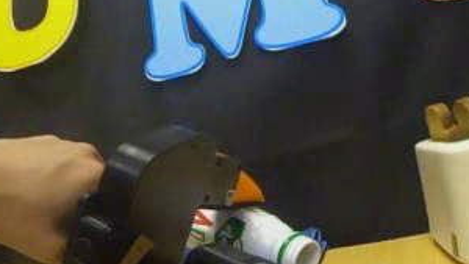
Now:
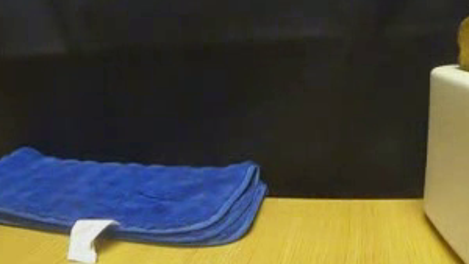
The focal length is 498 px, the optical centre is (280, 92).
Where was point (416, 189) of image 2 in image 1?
[425, 224]
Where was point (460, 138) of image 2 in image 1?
[433, 183]
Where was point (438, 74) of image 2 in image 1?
[418, 147]
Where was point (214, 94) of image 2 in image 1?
[283, 184]
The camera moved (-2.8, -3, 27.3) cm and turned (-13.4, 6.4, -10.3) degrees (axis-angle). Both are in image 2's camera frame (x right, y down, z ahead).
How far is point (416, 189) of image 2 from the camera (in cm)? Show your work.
Same point in image 1: (425, 224)
Lens distortion: too large to triangulate
Estimated depth ≈ 54.0 cm
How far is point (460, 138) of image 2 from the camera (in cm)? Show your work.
Same point in image 1: (433, 183)
Lens distortion: too large to triangulate
Estimated depth ≈ 37.2 cm
